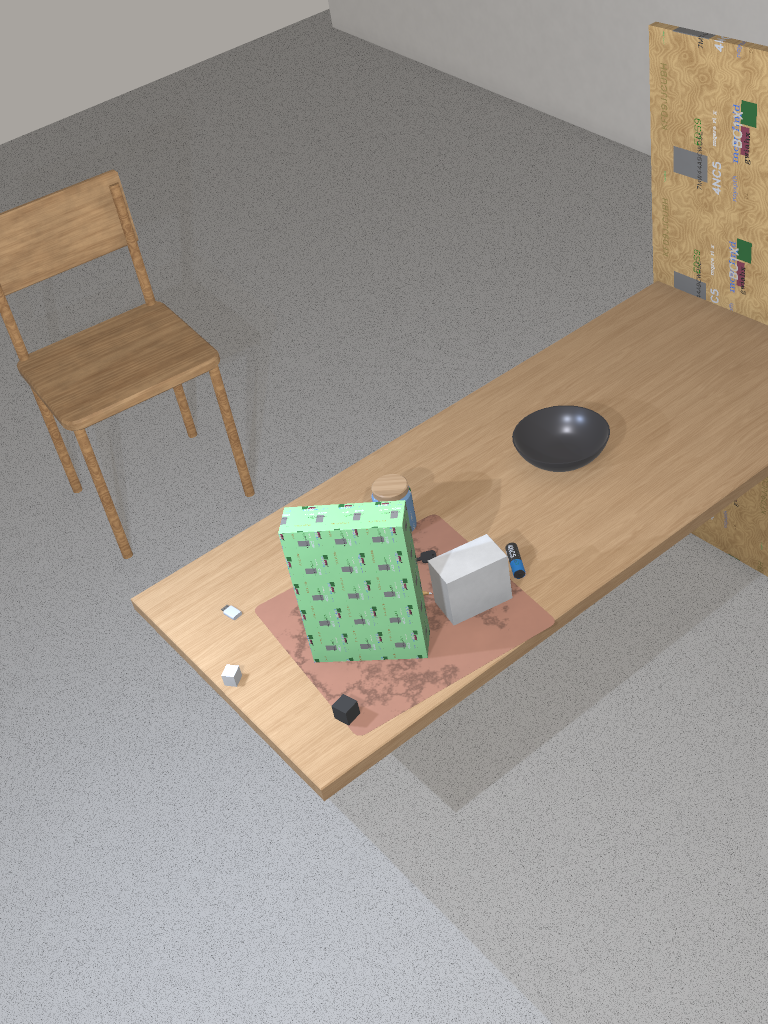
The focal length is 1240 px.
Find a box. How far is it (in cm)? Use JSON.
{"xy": [470, 579], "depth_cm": 195.2}
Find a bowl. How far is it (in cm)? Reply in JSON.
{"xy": [561, 437], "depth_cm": 231.7}
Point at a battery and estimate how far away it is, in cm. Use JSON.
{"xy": [515, 560], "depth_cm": 205.8}
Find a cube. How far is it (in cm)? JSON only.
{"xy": [345, 709], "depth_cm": 185.6}
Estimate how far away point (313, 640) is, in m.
1.945
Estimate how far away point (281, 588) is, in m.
2.127
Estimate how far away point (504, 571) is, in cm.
197.7
